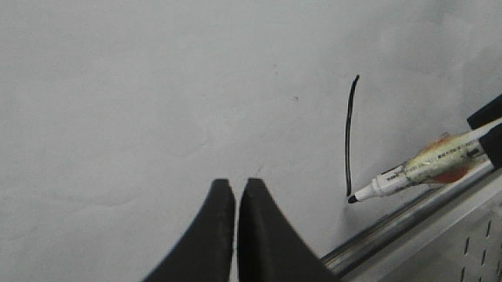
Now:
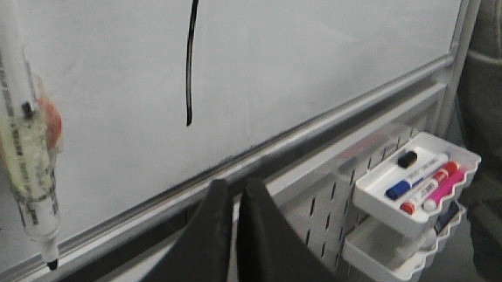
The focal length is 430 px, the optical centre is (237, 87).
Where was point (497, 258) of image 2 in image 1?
out of view
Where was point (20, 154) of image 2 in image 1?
hidden
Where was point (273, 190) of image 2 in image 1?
[426, 239]
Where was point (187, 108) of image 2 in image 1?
[347, 183]
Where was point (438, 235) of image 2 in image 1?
out of view
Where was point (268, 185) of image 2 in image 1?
[421, 233]
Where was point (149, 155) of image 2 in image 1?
[317, 226]
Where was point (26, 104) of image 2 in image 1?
hidden
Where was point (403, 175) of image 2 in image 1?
out of view
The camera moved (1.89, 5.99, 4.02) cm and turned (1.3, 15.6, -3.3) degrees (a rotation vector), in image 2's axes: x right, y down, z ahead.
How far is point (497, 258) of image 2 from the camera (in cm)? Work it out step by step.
Same point in image 1: out of view, so can't triangulate
Depth by eye ≈ 74.6 cm
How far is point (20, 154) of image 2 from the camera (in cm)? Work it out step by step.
Same point in image 1: hidden, so can't triangulate
Depth by eye ≈ 16.5 cm
